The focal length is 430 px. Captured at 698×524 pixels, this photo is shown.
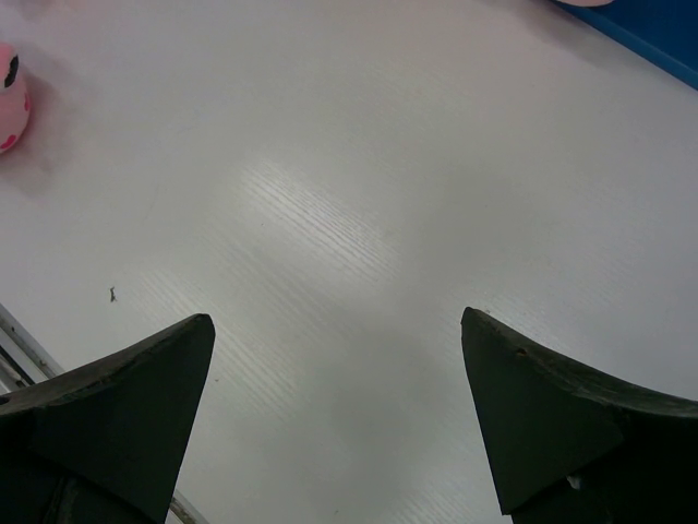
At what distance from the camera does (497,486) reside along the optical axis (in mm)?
114

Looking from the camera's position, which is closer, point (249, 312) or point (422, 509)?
point (422, 509)

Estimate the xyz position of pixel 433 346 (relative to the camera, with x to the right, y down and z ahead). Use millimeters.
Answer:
(57, 56, 297)

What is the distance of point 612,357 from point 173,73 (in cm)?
41.1

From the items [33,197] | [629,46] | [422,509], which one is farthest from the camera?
[33,197]

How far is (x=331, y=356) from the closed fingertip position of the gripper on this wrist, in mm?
165

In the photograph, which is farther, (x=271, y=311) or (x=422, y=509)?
(x=271, y=311)

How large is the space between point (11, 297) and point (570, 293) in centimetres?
44.4

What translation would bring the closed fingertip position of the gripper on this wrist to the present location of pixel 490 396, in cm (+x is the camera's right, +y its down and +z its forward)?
(4.3, 1.7, -3.2)

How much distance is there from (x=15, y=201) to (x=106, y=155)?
3.73 inches

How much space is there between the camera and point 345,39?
0.355 meters

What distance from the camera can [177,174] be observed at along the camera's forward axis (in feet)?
1.173

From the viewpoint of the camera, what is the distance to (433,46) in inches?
13.39

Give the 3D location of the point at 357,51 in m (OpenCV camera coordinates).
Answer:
(0.005, -0.174, 0.351)

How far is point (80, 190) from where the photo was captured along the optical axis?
1.218 ft

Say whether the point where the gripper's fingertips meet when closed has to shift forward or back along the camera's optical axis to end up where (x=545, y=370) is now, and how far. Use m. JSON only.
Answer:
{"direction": "back", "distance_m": 0.060}

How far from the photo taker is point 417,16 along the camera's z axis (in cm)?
34.8

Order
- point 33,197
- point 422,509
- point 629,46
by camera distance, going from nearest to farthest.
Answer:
point 422,509 → point 629,46 → point 33,197

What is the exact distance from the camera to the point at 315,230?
1.072 ft

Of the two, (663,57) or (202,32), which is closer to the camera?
(663,57)

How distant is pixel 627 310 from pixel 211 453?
303 millimetres

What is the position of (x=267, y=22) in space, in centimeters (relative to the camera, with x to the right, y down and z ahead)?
(-7.3, -21.1, 37.1)

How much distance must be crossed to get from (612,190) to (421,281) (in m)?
0.146

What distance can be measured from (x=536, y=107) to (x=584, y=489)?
30.6cm

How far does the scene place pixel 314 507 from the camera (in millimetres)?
291

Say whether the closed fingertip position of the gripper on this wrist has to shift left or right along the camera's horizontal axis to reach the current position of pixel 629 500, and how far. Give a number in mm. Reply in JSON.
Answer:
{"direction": "right", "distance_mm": 46}

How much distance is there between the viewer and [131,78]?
15.15 inches
